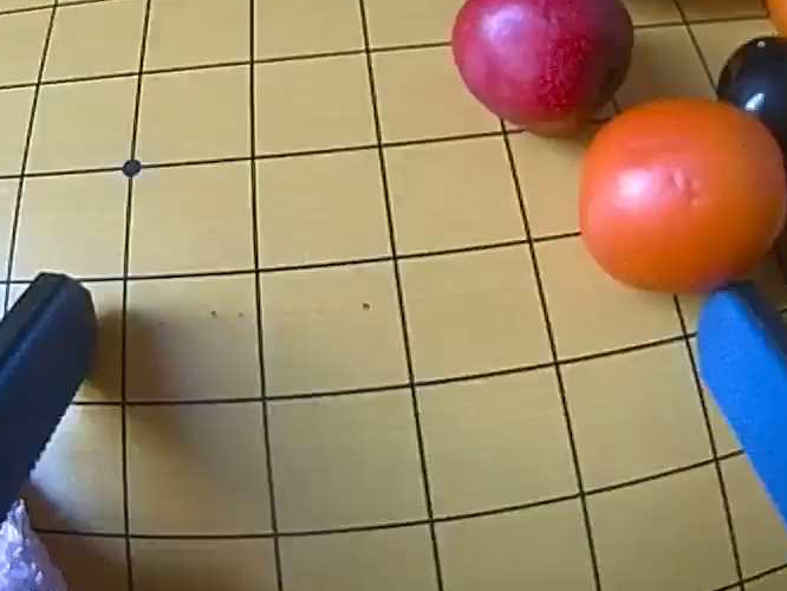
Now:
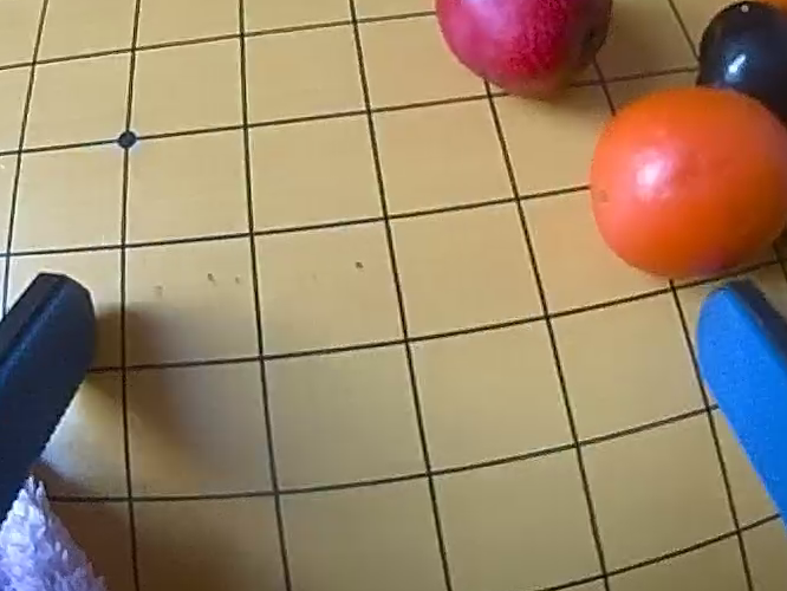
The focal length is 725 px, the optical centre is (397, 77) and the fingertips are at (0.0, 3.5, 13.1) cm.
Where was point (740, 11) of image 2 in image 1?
[760, 46]
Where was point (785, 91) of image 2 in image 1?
out of view
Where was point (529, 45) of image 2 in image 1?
[547, 85]
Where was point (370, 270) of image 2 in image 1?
[377, 309]
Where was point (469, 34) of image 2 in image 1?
[485, 72]
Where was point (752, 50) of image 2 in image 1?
[771, 87]
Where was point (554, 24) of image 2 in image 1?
[573, 64]
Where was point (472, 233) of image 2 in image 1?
[482, 273]
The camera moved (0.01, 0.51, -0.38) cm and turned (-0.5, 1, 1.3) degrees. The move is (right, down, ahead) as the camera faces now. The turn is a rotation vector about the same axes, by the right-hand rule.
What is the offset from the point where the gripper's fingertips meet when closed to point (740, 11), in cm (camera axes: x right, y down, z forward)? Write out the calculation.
Match in image 1: (760, 46)
Lens distortion: too large to triangulate
Depth by eye ≈ 12.4 cm
Right of the camera ≈ 6.4 cm
Down from the camera ≈ -1.2 cm
Offset = (right, down, depth) - fingertips = (6.4, -1.2, 12.4) - (0.0, 3.5, 13.1) = (6.4, -4.7, -0.7) cm
Is that point where the fingertips would close? no
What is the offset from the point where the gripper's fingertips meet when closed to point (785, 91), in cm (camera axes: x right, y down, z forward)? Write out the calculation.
Match in image 1: out of view, so can't triangulate
Depth by eye ≈ 11.7 cm
Right of the camera ≈ 7.0 cm
Down from the camera ≈ 0.3 cm
Offset = (right, down, depth) - fingertips = (7.0, 0.3, 11.7) - (0.0, 3.5, 13.1) = (7.0, -3.2, -1.4) cm
Is that point where the fingertips would close? no
